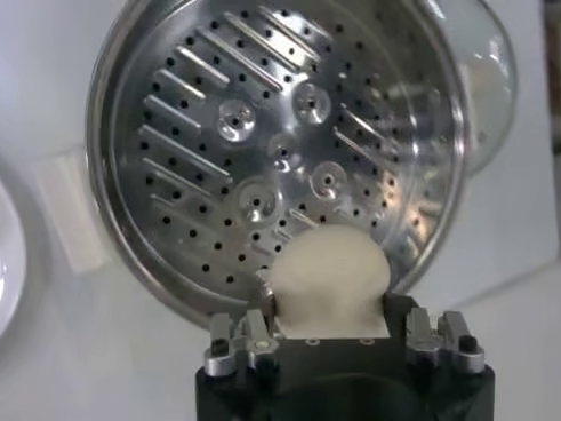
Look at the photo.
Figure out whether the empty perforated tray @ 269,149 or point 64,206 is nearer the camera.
It looks like point 64,206 is nearer.
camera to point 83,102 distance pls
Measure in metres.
Estimated at 0.43 metres.
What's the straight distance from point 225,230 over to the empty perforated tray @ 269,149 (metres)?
Looks like 0.08 metres.
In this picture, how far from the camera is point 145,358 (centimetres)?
The depth is 48 centimetres.
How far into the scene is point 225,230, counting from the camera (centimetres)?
About 34 centimetres from the camera.
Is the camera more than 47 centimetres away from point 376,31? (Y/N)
N
